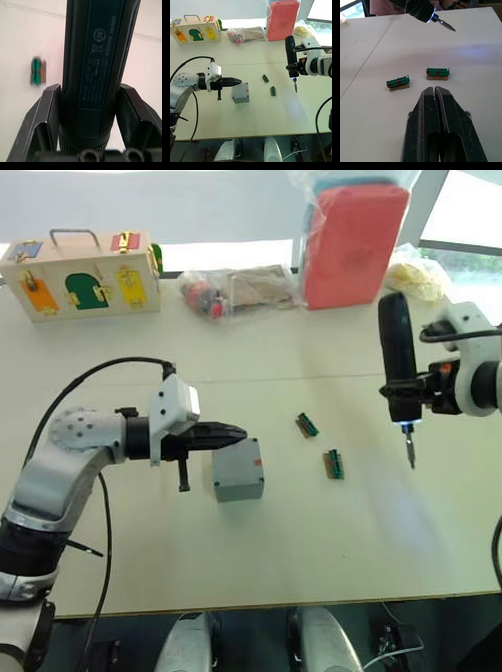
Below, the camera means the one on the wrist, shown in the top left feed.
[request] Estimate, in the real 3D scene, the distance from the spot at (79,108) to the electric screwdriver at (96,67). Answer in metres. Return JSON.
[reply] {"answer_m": 0.025}
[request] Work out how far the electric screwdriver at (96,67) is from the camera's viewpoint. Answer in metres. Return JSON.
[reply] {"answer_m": 0.064}
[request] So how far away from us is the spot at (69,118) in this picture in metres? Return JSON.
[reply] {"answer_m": 0.079}
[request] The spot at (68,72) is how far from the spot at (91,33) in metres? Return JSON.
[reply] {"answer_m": 0.023}
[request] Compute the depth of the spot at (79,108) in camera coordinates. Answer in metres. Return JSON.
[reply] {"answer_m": 0.073}
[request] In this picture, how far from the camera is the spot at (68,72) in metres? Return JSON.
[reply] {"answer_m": 0.071}
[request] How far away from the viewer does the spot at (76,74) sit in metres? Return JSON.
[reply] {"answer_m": 0.068}
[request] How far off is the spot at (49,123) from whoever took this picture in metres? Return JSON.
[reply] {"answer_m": 0.060}
